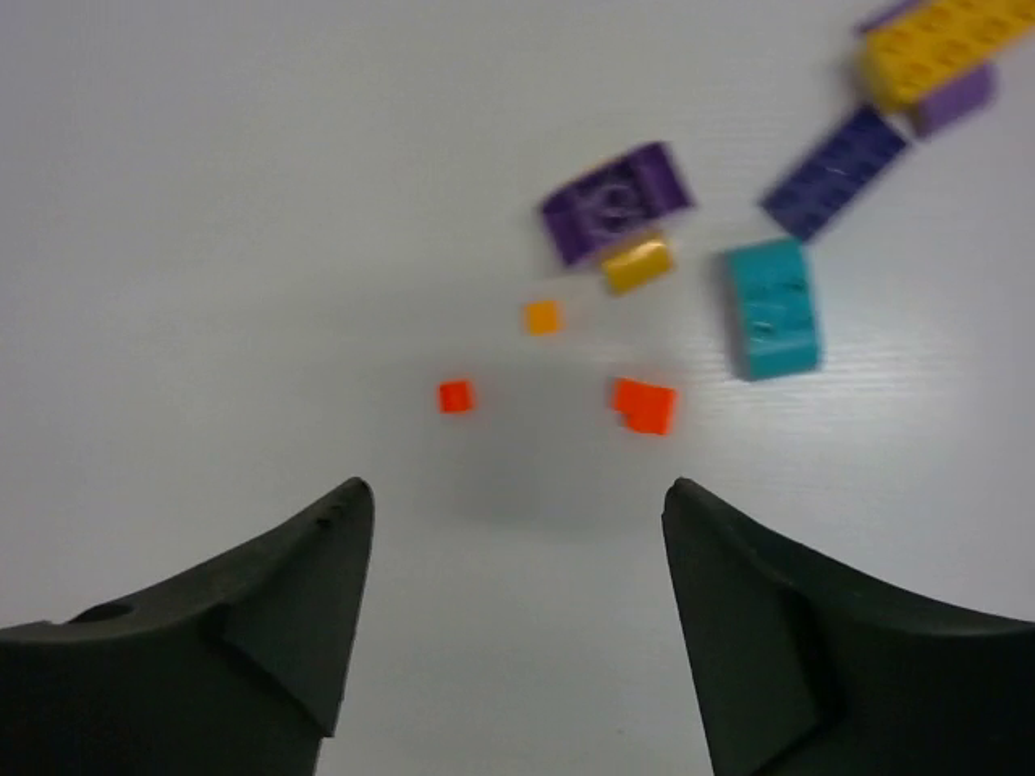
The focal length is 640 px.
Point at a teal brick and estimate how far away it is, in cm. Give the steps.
Location: (770, 307)
Endpoints: (764, 243), (785, 376)
Size in pixels = sqrt((785 - 764)^2 + (376 - 243)^2) = 135 px
Real size: about 6.0 cm
Depth = focal length * real size / size in pixels = 640 * 6.0 / 135 = 28.4 cm
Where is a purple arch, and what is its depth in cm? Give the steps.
Location: (615, 202)
Endpoints: (550, 237), (675, 171)
Size in pixels = sqrt((675 - 550)^2 + (237 - 171)^2) = 141 px
Real size: about 5.9 cm
Depth = focal length * real size / size in pixels = 640 * 5.9 / 141 = 26.8 cm
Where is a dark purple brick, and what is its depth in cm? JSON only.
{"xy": [836, 170], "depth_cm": 29.4}
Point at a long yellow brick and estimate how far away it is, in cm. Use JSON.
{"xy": [938, 49], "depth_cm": 26.1}
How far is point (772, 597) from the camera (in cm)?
8.7
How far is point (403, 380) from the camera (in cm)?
34.8
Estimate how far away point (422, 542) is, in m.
0.353
